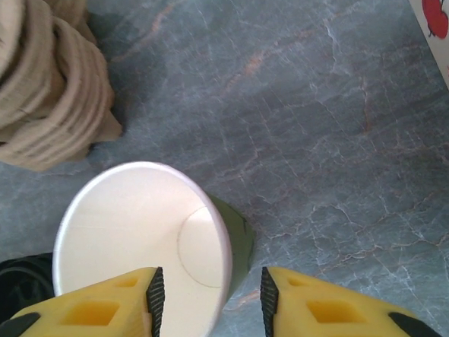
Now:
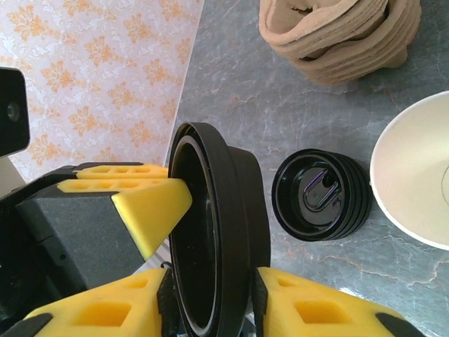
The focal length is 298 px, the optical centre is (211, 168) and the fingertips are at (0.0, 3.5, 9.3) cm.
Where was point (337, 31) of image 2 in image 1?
out of view
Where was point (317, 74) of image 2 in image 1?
[13, 160]
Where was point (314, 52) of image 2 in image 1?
out of view
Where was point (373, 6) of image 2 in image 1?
[27, 81]
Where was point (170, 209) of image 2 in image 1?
out of view
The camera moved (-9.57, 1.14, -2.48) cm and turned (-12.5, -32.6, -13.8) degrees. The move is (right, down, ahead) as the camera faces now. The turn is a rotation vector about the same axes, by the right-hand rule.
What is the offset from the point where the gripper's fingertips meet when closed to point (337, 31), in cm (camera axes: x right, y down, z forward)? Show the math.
Same point in image 1: out of view, so can't triangulate
Depth ~ 22.1 cm
Right of the camera ~ 9.5 cm
Down from the camera ~ -10.3 cm
Offset = (right, down, depth) - fingertips = (9.5, -10.3, 22.1) - (0.0, 3.5, 9.3) = (9.5, -13.8, 12.8) cm
Would closing now pinch that exact spot? no
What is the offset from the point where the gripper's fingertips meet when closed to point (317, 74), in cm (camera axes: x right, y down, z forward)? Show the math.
Same point in image 1: (13, 160)
Lens distortion: small
Corrected for the turn = (13, 160) rotated by (12.5, 32.6, 13.8) degrees = (215, 77)
Parallax in x = 215 - 317 = -102 px
Pixels from centre = 215 - 211 = 4 px
Depth = (focal length * move right - pixels from centre * move ahead) / parallax = (298 * (-9.57) - 4 * (-2.48)) / (-102) = (-2851.86 - (-9.92)) / (-102) = -2841.94 / (-102) = 27.9 cm
Right of the camera ~ 10.0 cm
Down from the camera ~ -8.9 cm
Offset = (right, down, depth) - fingertips = (10.0, -8.9, 27.9) - (0.0, 3.5, 9.3) = (10.0, -12.4, 18.6) cm
Would closing now pinch that exact spot? no
